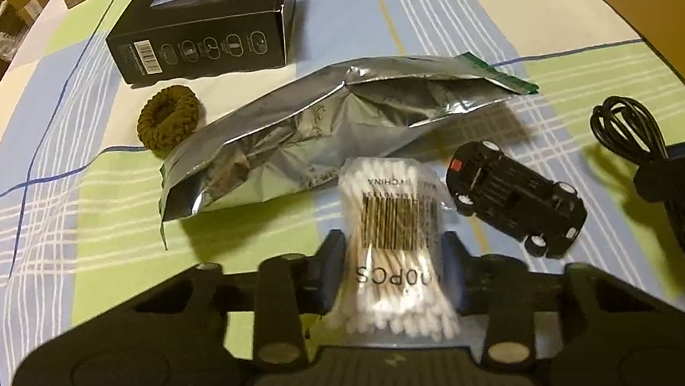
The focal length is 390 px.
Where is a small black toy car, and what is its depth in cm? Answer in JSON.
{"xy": [535, 210], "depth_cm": 15.9}
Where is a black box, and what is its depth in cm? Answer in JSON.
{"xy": [208, 22], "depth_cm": 21.2}
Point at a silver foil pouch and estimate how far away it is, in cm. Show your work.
Pixel: (289, 141)
Opposite edges: (314, 72), (351, 157)
Size in the image = sqrt((351 - 314)^2 + (157 - 72)^2) = 93 px
Physical size: about 4.1 cm
Depth = focal length * physical size / size in the image = 390 * 4.1 / 93 = 17.2 cm
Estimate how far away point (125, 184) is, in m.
0.190
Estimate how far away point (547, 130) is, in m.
0.212
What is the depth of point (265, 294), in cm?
8.1
